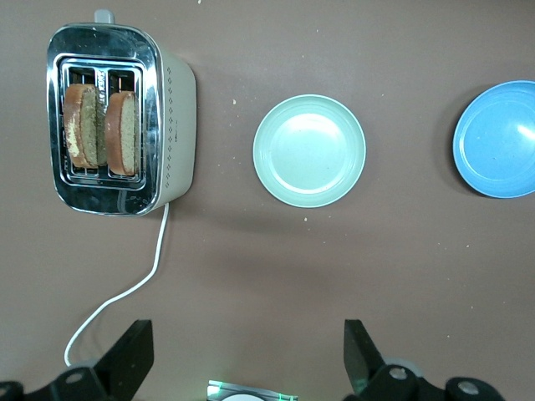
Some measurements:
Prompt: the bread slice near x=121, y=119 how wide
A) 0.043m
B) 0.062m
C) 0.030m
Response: A) 0.043m

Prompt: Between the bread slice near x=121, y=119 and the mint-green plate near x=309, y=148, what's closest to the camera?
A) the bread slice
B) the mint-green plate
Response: A) the bread slice

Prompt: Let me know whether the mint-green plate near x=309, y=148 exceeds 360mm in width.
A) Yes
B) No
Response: B) No

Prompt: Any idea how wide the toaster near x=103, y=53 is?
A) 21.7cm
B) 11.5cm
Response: A) 21.7cm

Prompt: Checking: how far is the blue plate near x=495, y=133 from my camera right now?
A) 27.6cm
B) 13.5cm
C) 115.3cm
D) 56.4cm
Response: D) 56.4cm

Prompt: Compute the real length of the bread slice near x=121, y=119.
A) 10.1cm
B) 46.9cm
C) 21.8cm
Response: A) 10.1cm

